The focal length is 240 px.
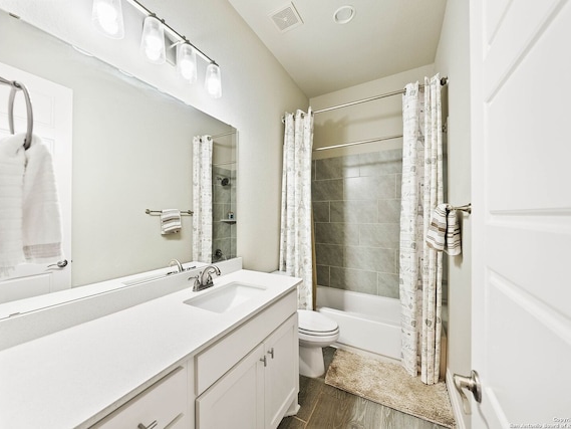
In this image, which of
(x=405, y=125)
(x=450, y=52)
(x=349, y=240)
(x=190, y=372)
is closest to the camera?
(x=190, y=372)

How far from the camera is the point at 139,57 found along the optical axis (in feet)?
3.71

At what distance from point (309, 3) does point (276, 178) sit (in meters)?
1.32

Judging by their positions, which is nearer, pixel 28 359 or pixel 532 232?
pixel 532 232

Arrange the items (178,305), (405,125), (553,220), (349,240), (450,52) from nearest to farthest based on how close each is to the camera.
(553,220), (178,305), (450,52), (405,125), (349,240)

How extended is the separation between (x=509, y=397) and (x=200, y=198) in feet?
4.82

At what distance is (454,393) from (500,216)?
1.62m

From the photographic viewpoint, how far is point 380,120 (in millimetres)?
2597

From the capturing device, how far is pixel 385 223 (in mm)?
2592

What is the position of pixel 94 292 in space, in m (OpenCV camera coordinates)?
(-0.79, 0.32, 0.93)

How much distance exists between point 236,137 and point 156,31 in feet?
2.49

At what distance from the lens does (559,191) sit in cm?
35

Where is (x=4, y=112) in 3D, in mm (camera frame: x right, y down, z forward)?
(-886, -322, 697)

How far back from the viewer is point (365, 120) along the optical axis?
267 cm

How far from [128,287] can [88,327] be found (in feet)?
0.69

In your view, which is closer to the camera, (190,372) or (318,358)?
(190,372)

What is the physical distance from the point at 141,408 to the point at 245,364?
1.53ft

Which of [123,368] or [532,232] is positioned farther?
[123,368]

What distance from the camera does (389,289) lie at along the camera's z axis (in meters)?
2.56

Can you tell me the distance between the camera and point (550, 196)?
1.22ft

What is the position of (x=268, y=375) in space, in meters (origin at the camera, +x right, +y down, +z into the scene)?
(-0.09, 0.80, 1.18)

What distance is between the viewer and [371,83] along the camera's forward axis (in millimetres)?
2652

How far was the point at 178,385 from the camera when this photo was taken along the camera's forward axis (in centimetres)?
71
